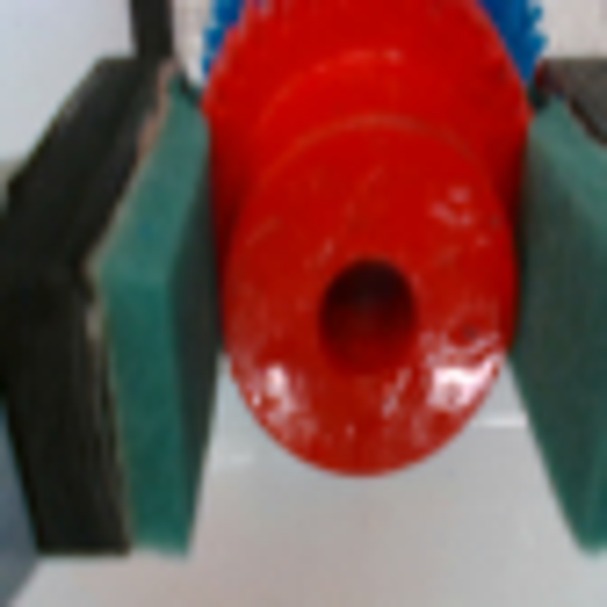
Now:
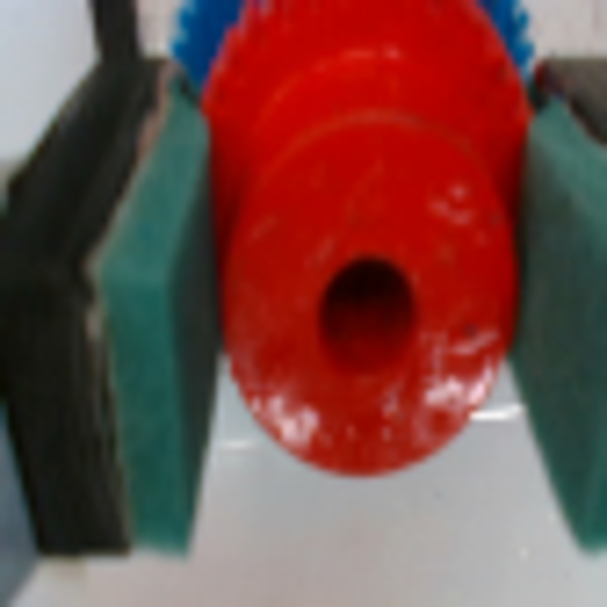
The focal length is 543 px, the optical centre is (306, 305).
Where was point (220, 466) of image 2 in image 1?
[241, 473]
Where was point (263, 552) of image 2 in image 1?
[283, 557]
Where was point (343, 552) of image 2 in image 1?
[362, 556]
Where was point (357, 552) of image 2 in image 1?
[376, 555]
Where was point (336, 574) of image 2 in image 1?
[354, 577]
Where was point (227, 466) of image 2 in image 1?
[248, 473]
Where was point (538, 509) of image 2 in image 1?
[553, 510]
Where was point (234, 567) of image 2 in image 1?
[254, 572]
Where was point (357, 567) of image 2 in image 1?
[376, 570]
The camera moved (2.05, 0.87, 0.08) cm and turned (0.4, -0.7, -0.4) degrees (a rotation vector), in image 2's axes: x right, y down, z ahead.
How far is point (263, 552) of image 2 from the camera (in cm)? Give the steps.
Same point in image 1: (283, 557)
Lens distortion: too large to triangulate
Estimated depth ≈ 43.3 cm
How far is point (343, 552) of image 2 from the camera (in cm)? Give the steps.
Same point in image 1: (362, 556)
Lens distortion: too large to triangulate
Estimated depth ≈ 42.9 cm
